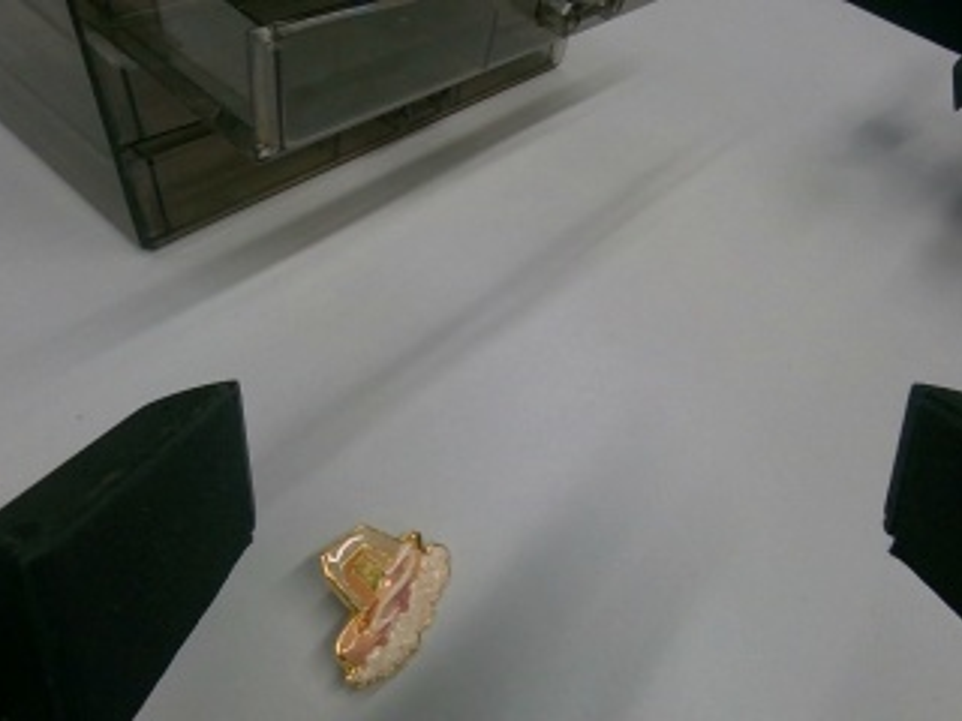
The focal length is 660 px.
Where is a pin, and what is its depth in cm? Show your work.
Pixel: (386, 572)
Edges: (381, 533), (400, 666)
Size in pixels = sqrt((400 - 381)**2 + (666 - 533)**2) = 134 px
Actual size ~ 3.2 cm
Distance = focal length * actual size / size in pixels = 660 * 3.2 / 134 = 15.8 cm
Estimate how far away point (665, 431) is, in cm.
21.7
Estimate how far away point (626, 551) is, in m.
0.188
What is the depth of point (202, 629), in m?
0.152
